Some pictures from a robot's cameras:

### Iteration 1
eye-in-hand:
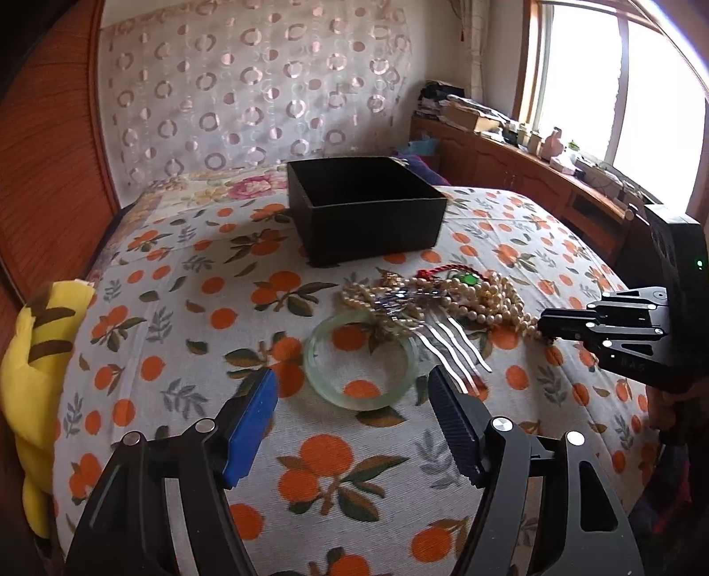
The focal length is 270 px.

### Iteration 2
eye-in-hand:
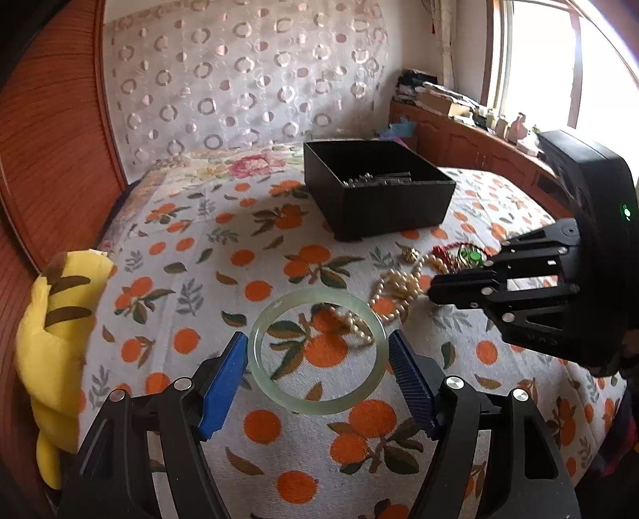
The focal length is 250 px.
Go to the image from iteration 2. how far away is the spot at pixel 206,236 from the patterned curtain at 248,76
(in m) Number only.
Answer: 1.918
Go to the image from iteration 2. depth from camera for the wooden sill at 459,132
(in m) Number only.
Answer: 1.260
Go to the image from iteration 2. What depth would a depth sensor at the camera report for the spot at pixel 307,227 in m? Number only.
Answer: 0.239
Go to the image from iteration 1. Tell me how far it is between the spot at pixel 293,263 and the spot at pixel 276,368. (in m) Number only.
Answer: 0.105
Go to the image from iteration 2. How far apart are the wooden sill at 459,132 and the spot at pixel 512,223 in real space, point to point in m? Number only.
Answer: 1.481
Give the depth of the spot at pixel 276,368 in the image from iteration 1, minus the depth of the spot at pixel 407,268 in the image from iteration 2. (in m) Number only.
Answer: -0.042
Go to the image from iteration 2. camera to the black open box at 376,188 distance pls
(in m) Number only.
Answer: 0.190
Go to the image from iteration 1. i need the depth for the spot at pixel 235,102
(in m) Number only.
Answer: 1.394
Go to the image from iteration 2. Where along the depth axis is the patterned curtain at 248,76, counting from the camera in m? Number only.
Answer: 1.387
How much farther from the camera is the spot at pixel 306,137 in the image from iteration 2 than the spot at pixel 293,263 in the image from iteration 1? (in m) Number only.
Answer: 1.685
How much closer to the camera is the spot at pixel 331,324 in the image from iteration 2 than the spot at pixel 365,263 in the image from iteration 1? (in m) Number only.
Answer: 0.074
